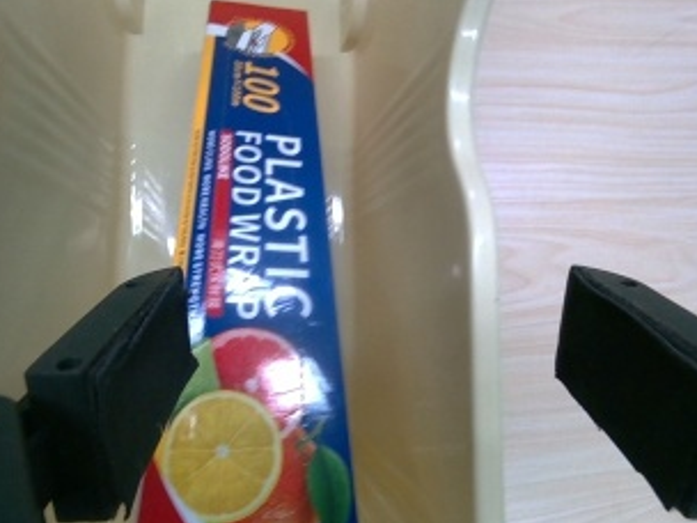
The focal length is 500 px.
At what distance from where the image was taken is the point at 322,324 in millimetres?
173

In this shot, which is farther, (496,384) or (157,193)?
(157,193)

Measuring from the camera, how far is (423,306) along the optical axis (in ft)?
0.644

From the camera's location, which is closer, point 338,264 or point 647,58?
point 338,264

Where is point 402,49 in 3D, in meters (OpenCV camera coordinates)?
(0.025, -0.098, 0.232)

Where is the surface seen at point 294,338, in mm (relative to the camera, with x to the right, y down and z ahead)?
(-19, 26, 169)

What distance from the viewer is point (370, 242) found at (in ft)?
0.888

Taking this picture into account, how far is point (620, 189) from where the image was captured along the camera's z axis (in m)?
0.355

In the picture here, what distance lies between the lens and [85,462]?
0.067 meters

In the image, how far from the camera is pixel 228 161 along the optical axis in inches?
7.51

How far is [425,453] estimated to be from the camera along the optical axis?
190 mm

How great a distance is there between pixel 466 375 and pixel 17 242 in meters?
0.158

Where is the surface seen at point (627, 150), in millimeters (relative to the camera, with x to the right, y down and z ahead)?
(196, -78, 358)

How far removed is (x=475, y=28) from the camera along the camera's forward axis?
6.94 inches

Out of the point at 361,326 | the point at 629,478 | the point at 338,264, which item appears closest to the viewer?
the point at 361,326

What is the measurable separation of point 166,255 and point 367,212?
0.399 feet

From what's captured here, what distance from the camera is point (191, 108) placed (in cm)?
29.8

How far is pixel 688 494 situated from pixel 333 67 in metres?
0.295

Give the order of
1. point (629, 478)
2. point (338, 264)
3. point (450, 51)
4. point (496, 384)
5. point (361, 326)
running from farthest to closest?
point (629, 478) > point (338, 264) > point (361, 326) > point (450, 51) > point (496, 384)

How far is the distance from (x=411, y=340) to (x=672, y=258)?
0.255 metres

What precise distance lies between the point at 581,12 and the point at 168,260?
1.077ft

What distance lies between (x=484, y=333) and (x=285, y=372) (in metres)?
0.065

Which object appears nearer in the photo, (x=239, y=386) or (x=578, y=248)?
(x=239, y=386)
